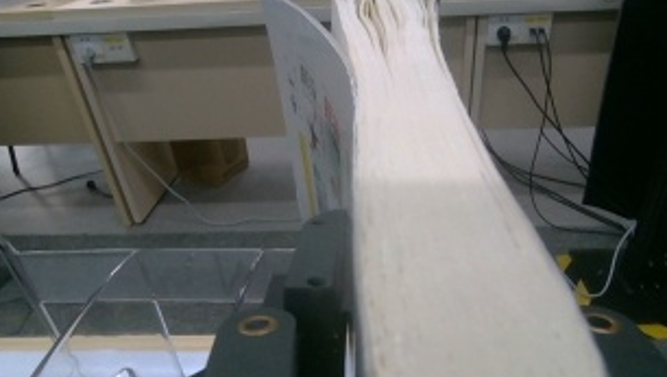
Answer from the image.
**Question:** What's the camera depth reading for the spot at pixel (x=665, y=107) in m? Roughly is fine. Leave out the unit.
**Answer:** 1.1

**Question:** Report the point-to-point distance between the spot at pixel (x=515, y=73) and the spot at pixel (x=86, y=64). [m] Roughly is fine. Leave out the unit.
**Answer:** 1.2

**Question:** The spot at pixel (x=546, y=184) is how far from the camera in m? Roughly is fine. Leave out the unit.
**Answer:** 1.7

